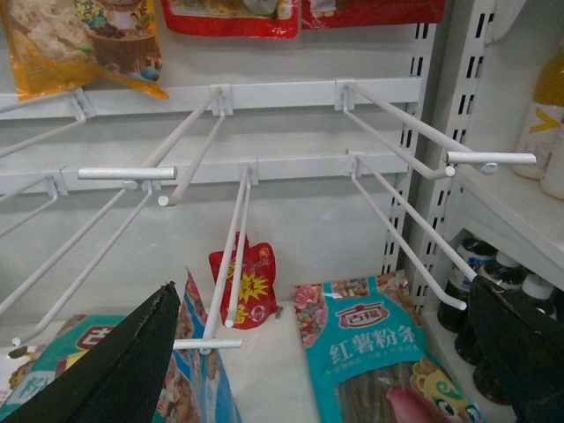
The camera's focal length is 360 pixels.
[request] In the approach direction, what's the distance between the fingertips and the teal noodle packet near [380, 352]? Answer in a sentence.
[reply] Moving straight along its axis, the tool tip reaches the level of the teal noodle packet near [380, 352] after 0.244 m.
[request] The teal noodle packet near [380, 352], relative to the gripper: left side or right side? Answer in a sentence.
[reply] The teal noodle packet near [380, 352] lies to the gripper's right.
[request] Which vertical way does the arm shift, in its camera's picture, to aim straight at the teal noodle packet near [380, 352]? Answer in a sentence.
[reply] Judging by the wrist camera, the tool tip reaches alignment with the teal noodle packet near [380, 352] by moving down.
